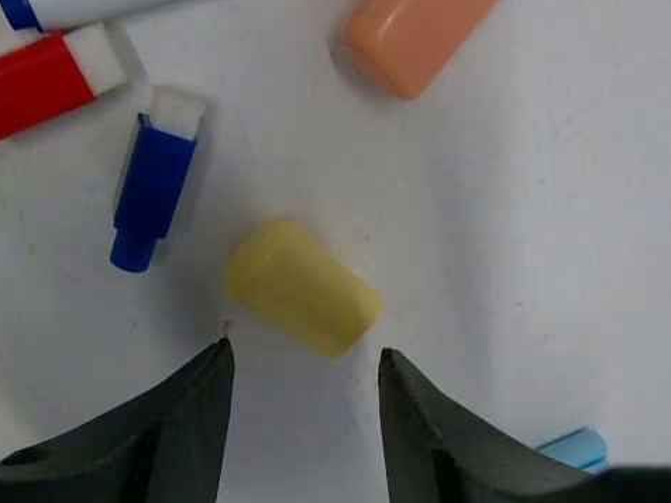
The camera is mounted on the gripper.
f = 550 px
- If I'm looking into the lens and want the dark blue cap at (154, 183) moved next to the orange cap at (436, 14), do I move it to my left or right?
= left
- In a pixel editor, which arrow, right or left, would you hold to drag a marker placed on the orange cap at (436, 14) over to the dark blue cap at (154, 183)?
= left
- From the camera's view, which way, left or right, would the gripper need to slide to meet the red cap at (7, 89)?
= left
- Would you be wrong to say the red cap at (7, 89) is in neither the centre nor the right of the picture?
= no
